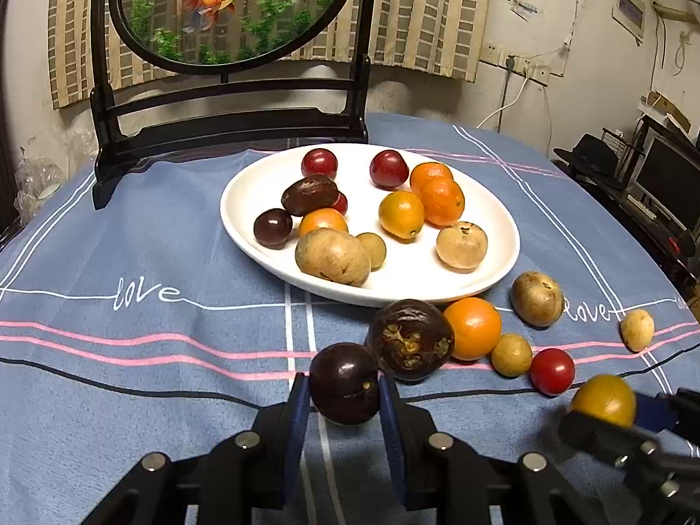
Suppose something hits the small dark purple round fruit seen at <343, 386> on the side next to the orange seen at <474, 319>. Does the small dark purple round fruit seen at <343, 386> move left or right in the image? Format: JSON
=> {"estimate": "left"}
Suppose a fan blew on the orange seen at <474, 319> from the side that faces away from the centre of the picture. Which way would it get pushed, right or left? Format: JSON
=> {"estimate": "left"}
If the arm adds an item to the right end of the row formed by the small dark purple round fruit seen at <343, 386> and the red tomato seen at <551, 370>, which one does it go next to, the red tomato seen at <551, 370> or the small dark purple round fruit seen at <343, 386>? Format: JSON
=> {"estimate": "the red tomato"}
